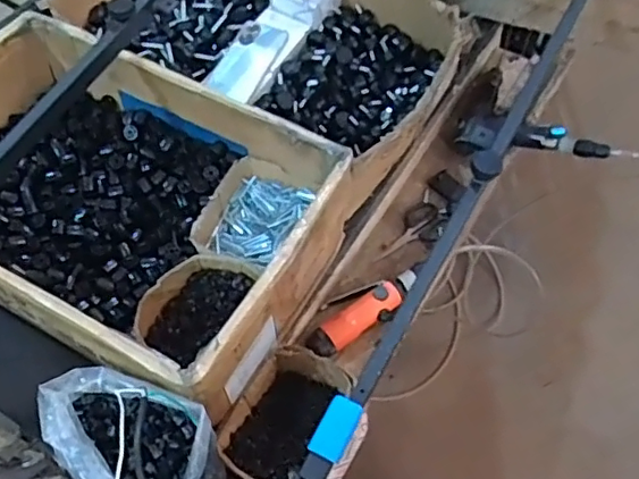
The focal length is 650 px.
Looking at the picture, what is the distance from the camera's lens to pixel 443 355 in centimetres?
150.9

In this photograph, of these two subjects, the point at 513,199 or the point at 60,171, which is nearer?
the point at 60,171

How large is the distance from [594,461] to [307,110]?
40.28 inches

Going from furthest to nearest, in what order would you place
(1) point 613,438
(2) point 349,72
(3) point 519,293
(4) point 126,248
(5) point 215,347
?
1. (3) point 519,293
2. (1) point 613,438
3. (2) point 349,72
4. (4) point 126,248
5. (5) point 215,347

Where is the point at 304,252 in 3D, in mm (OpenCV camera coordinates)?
(-18, 16, 754)

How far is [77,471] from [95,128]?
535mm

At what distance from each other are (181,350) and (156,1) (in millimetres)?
461

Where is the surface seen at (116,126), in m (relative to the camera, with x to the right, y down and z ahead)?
(-0.299, -0.165, 0.952)

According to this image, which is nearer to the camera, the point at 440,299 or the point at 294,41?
the point at 294,41

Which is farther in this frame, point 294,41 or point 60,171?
point 294,41

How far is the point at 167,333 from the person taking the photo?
2.613ft

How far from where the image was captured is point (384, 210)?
99.8 centimetres

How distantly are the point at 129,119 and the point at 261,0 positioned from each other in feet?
1.112

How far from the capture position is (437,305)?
1.550 m

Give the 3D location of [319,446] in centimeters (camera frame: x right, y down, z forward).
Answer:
(0.0, 17.2, 53.3)

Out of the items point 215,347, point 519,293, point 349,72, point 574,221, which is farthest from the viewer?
point 574,221

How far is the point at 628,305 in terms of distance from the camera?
170.2cm

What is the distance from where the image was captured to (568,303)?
1758 millimetres

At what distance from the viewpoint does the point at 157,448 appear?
2.119ft

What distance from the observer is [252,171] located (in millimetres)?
909

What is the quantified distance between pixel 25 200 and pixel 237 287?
0.331 m

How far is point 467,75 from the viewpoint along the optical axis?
3.716 feet

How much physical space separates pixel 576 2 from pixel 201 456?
2.308 feet
